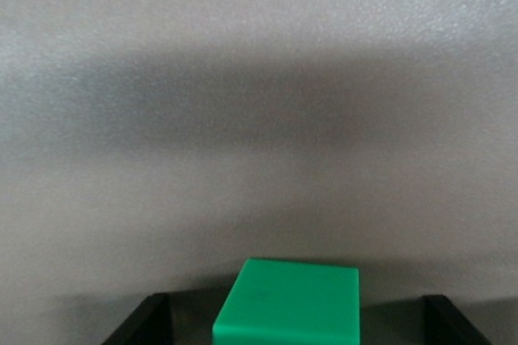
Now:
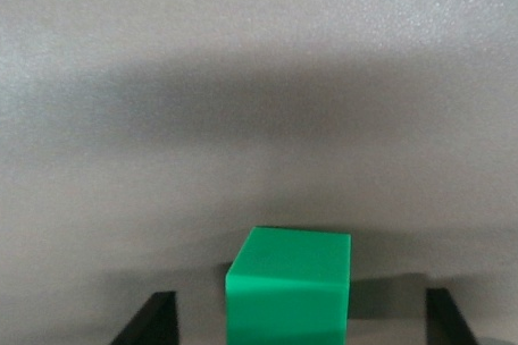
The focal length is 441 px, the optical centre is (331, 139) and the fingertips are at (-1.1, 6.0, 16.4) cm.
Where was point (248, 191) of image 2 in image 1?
[236, 207]
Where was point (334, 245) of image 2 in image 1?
[341, 282]
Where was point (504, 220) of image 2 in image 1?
out of view
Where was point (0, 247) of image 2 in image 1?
out of view
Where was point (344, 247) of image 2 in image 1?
[352, 286]
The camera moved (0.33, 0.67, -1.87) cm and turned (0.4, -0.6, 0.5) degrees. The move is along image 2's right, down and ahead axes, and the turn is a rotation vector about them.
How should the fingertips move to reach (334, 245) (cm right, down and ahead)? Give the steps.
Same point in image 1: (341, 282)
Lens distortion: small
With the camera's turn undone = (341, 282) rotated by (-0.4, 0.6, -0.5) degrees = (347, 285)
Shift in y = 285 − 245 = 40 px
Pixels from centre = 285 − 139 = 146 px
Depth = (focal length × move down − pixels from centre × move ahead) ÷ shift = (441 × 0.67 − 146 × (-1.87)) ÷ 40 = (295.47 − (-273.02)) ÷ 40 = 568.49 ÷ 40 = 14.2 cm
Right of the camera = (x − centre x) × depth ÷ focal length = (334 − 331) × 14.2 ÷ 441 = 0.1 cm
Down from the camera = (y − centre y) × depth ÷ focal length = (245 − 139) × 14.2 ÷ 441 = 3.4 cm
Offset = (right, down, depth) − fingertips = (0.1, 3.4, 14.2) − (-1.1, 6.0, 16.4) = (1.2, -2.6, -2.2) cm
Between the fingers? no
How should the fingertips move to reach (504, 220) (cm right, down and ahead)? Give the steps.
Same point in image 1: out of view, so can't triangulate
Depth by eye ≈ 15.0 cm
Right of the camera = (x − centre x) × depth ÷ focal length = (504 − 331) × 15.0 ÷ 441 = 5.9 cm
Down from the camera = (y − centre y) × depth ÷ focal length = (220 − 139) × 15.0 ÷ 441 = 2.8 cm
Offset = (right, down, depth) − fingertips = (5.9, 2.8, 15.0) − (-1.1, 6.0, 16.4) = (7.0, -3.2, -1.4) cm
Between the fingers? no
